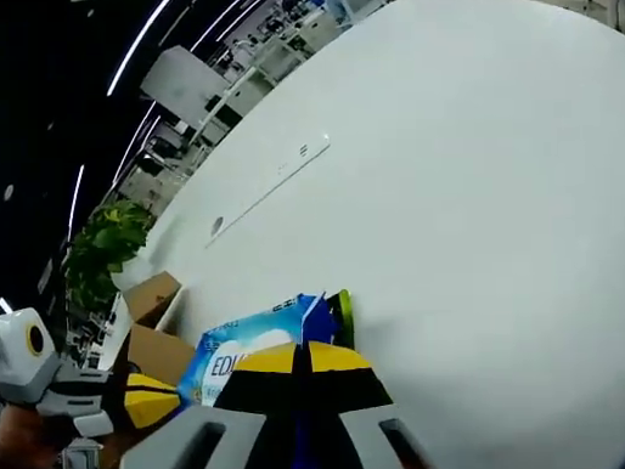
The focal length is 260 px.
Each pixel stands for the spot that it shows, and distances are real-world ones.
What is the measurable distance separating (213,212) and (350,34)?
63.1 cm

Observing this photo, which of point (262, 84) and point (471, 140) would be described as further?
point (262, 84)

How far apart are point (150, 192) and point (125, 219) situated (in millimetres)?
5241

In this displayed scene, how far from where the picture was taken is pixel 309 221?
0.871 ft

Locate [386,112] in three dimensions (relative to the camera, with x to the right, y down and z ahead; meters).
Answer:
(0.088, -0.143, 0.270)

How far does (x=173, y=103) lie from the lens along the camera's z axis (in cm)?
447.2

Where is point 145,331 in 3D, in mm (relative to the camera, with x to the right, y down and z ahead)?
(-201, 119, 247)

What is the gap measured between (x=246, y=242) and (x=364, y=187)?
18.2cm

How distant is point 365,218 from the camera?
21.5 cm

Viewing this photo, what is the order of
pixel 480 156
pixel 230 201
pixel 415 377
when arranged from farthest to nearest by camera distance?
pixel 230 201 → pixel 480 156 → pixel 415 377

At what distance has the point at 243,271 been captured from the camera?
30.7cm

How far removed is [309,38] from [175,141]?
4.271 m

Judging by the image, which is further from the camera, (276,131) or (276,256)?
(276,131)

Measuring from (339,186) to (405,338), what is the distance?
16.7cm

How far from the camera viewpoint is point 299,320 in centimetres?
14.7

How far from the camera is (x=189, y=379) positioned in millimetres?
184

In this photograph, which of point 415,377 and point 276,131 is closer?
point 415,377

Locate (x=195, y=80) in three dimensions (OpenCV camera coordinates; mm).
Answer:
(-2466, -3284, 4331)

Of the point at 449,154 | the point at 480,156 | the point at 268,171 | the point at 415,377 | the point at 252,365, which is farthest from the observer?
the point at 268,171

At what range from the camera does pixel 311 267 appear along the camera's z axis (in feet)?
0.751

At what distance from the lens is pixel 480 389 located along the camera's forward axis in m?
0.095

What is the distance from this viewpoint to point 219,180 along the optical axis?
1.997 ft

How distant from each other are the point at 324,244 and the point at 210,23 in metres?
6.687
